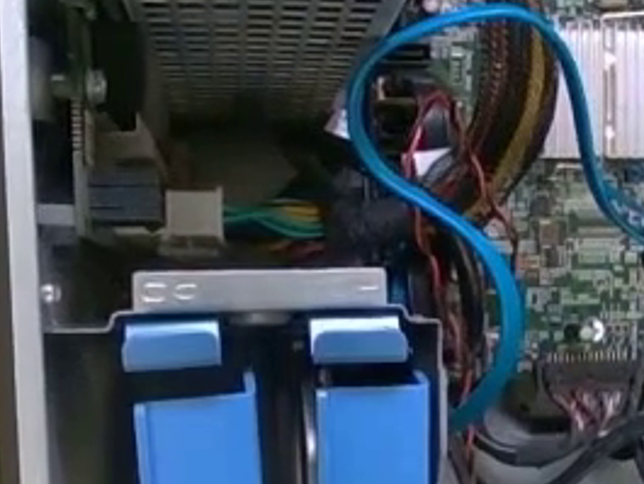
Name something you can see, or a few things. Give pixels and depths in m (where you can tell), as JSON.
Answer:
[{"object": "disk", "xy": [373, 456], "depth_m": 0.169}, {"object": "blue cable", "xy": [462, 18]}]

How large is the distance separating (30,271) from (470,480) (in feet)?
0.657

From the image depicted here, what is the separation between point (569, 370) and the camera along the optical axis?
310mm

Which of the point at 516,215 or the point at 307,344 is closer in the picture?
the point at 307,344

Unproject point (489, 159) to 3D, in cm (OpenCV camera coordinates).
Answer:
(4.4, -2.1, 25.5)

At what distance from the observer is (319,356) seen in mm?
165

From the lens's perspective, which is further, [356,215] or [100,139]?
[356,215]

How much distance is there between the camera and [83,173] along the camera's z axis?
0.182 meters

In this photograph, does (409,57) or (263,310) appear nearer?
(263,310)

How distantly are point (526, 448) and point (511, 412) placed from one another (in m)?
0.013

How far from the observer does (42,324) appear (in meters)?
0.158

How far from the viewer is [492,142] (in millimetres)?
254

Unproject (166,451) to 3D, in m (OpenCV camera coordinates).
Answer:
(-0.027, 0.037, 0.166)

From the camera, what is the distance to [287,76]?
0.248 metres

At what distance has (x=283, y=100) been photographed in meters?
0.276

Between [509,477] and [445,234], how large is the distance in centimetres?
12.3

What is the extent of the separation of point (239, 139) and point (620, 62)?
0.411 ft

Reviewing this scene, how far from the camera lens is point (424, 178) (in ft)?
0.864
